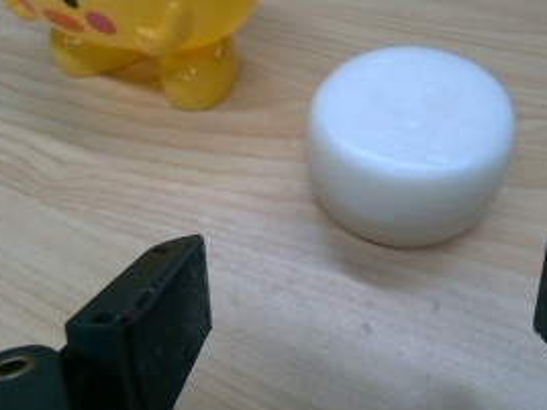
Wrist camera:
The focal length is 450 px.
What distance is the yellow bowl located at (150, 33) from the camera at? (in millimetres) 152 millimetres
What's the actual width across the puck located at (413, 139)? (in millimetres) 59 millimetres
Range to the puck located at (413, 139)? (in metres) 0.126 metres
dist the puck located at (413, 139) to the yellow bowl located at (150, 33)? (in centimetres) 10.0 centimetres
